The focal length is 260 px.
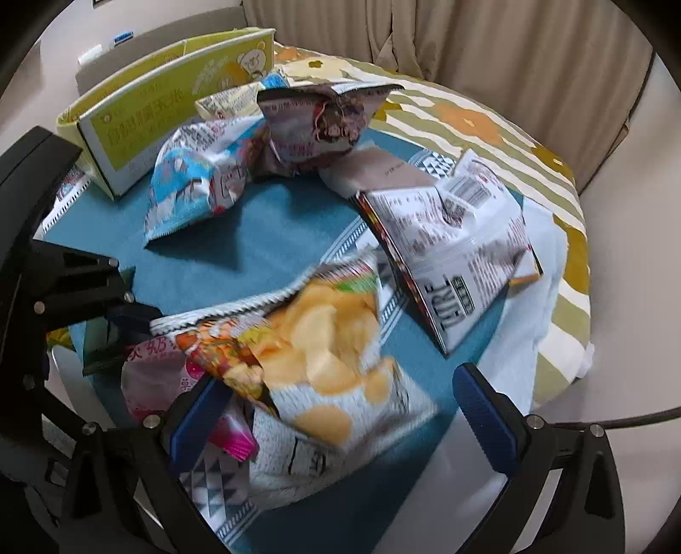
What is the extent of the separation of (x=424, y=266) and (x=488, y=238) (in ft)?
0.136

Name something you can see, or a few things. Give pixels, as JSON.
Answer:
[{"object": "chip bag", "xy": [323, 367]}, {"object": "green box", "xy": [140, 124]}]

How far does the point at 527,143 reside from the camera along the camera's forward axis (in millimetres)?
694

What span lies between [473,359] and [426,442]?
0.216 ft

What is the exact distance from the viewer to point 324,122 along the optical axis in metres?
0.151

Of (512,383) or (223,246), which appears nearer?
(512,383)

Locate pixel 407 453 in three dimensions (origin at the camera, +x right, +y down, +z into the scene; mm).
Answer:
(38, 93, 126)

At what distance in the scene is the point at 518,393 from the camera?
0.335ft

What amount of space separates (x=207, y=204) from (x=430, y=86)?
1110mm

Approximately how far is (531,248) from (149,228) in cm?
30.7

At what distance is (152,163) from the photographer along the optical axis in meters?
0.224

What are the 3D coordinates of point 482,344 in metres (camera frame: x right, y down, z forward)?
(0.100, 0.038, 0.163)

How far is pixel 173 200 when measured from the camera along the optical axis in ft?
0.481

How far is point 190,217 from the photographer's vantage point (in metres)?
0.144

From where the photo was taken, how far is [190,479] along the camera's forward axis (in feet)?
0.312

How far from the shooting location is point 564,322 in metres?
0.357

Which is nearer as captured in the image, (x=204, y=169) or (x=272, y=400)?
(x=272, y=400)
